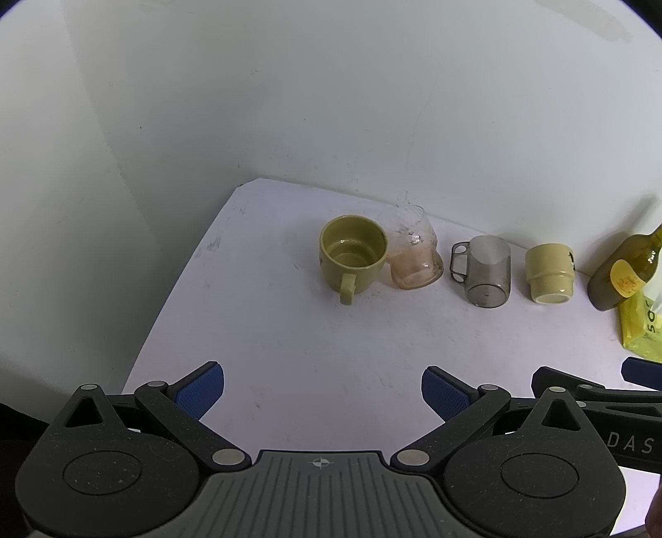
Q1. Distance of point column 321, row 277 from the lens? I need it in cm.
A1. 40.5 cm

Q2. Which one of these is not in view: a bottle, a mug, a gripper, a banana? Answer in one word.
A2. Banana

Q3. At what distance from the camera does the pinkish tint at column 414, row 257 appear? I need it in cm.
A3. 37.9 cm

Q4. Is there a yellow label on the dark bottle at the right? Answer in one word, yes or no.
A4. Yes

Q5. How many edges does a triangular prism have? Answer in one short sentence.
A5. A triangular prism has nine edges.

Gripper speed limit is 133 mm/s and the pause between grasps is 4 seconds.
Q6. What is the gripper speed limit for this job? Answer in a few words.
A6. 133 mm/s

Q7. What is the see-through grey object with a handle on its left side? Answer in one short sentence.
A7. It is a clear grey mug.

